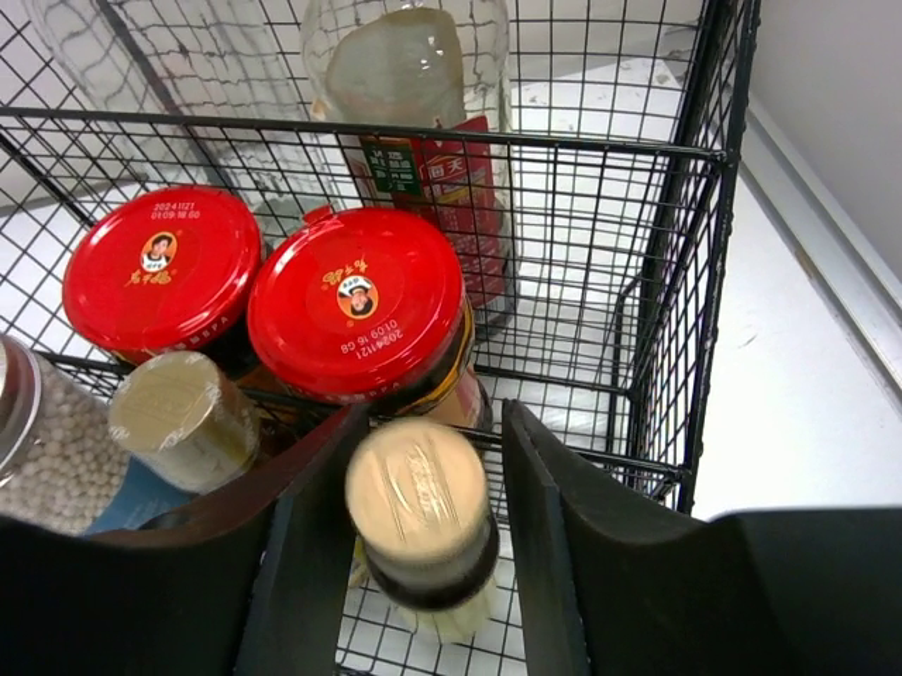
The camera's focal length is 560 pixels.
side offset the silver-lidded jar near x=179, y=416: Left by 59 mm.
